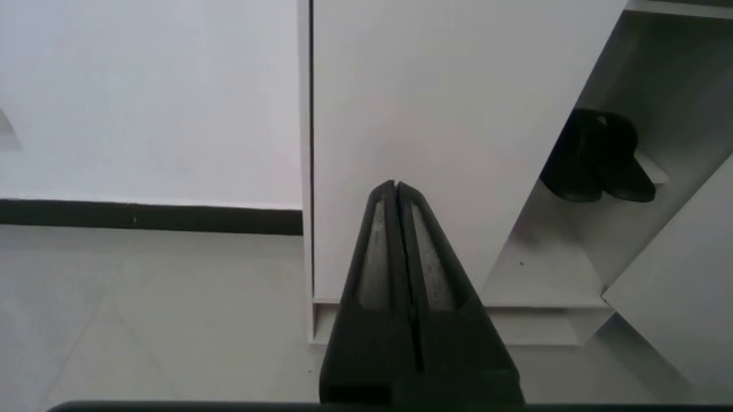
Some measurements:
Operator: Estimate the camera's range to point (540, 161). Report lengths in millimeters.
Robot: 352 mm
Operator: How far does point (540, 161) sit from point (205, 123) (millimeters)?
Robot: 489 mm
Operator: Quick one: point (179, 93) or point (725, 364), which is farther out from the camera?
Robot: point (179, 93)
